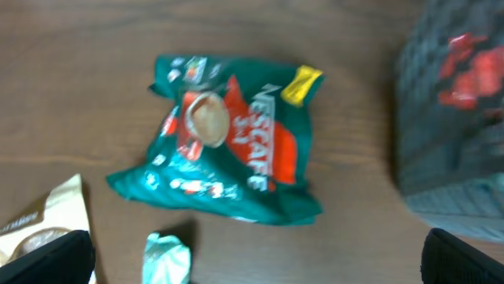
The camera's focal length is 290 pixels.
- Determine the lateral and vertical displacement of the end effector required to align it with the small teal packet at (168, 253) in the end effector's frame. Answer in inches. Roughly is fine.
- Go 3 in to the left and 7 in down.
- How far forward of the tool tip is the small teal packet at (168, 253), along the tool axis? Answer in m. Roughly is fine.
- 0.16 m along the approach axis.
